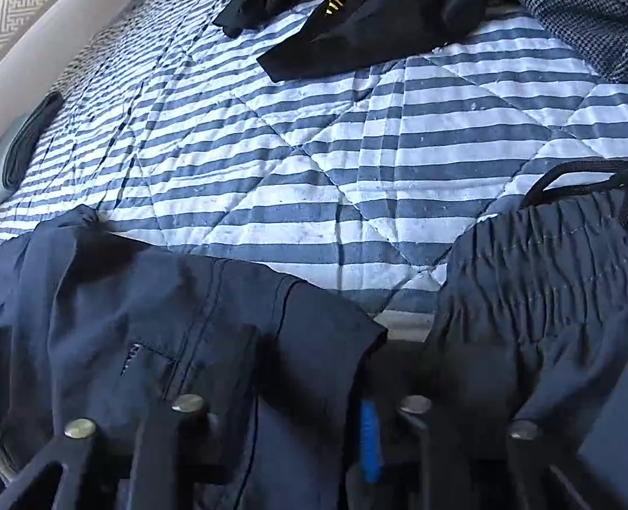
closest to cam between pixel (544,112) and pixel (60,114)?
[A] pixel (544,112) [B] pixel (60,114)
[A]
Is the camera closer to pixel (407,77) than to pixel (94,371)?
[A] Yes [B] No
[B]
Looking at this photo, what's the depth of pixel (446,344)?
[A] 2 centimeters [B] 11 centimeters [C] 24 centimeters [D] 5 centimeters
[B]
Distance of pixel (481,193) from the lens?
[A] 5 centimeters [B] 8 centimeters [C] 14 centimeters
[C]
